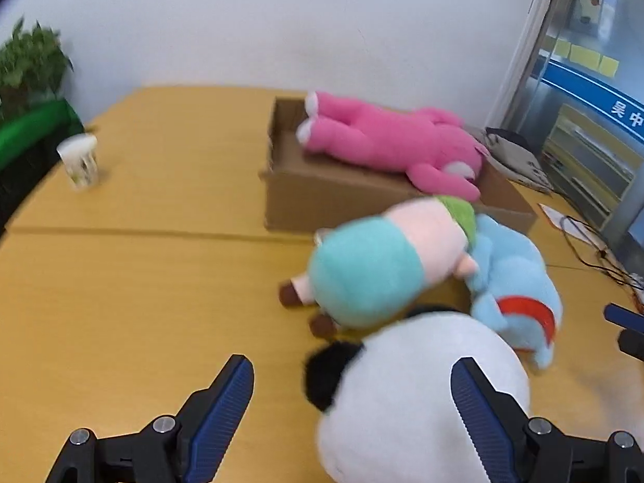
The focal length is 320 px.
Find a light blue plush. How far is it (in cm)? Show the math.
Location: (365, 270)
Edges: (320, 305), (406, 239)
Apparent size = √((406 - 320)² + (305 - 239)²) = 108 px
True size ≈ 9.8 cm
Depth = focal length · true size / apparent size = 320 · 9.8 / 108 = 29.0 cm
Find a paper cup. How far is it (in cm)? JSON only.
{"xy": [84, 174], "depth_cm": 33.5}
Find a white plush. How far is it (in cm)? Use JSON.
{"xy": [394, 441], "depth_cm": 16.6}
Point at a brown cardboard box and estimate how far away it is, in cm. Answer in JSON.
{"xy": [313, 192], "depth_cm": 35.7}
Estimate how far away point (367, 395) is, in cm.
18.4
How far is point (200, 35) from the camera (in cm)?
68.8
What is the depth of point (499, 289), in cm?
33.0
